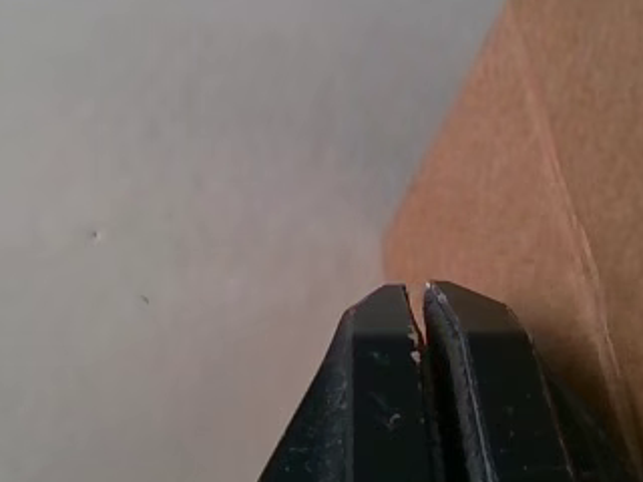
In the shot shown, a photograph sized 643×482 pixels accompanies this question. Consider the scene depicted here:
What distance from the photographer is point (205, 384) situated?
11.7cm

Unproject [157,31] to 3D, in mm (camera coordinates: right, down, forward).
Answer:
(-34, -44, 165)

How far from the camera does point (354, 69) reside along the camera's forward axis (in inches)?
6.90

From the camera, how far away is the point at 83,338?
0.12m

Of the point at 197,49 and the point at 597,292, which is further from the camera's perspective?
the point at 197,49

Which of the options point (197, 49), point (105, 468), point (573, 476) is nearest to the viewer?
point (573, 476)

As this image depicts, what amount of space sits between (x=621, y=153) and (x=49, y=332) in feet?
0.27

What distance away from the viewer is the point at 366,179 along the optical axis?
0.507ft

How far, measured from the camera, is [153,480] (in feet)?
0.35

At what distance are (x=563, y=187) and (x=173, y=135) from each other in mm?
82

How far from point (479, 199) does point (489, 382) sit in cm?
4.3

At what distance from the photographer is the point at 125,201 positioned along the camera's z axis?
134 mm

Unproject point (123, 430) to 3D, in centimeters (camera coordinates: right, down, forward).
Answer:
(-2.8, 2.6, 10.9)

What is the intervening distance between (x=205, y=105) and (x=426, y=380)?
0.10 m

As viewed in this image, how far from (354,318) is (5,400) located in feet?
0.18

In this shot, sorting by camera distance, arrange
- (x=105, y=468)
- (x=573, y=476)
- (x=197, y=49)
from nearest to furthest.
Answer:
(x=573, y=476) → (x=105, y=468) → (x=197, y=49)

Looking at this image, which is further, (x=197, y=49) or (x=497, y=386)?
(x=197, y=49)

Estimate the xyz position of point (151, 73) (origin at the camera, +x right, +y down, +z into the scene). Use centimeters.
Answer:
(-3.4, -3.3, 15.6)

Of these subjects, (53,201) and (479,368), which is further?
(53,201)

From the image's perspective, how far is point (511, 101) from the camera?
0.339 feet

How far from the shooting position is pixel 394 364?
0.07m

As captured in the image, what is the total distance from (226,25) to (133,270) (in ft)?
0.23

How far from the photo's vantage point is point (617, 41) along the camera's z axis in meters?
0.08
